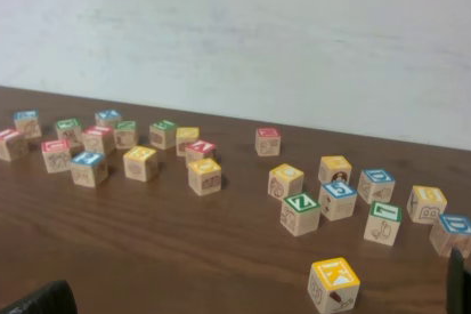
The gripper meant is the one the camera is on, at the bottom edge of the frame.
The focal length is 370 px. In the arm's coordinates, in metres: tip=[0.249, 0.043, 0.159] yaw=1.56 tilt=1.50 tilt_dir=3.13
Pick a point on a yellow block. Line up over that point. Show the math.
Yellow block: at (332, 268)
Going straight down, the gripper lands: below the picture
Error right in the picture ≈ 0.070 m
Error up in the picture ≈ 0.166 m
Picture right, in the arm's axes = (cos(yaw), sin(yaw)) = (cos(1.56), sin(1.56)) = (0.011, 1.000)
Picture up, in the arm's axes = (-sin(yaw), cos(yaw)) = (-1.000, 0.011)
Move = error right × picture right + error up × picture up = 0.070 × (0.011, 1.000) + 0.166 × (-1.000, 0.011) = (-0.165, 0.072) m
Target = tip + move = (0.249, 0.043) + (-0.165, 0.072) = (0.084, 0.115) m
Length of the move = √((-0.165)² + 0.072²) = 0.180 m
Lined up already (within 0.02 m)? 0.180 ≥ 0.02, so no
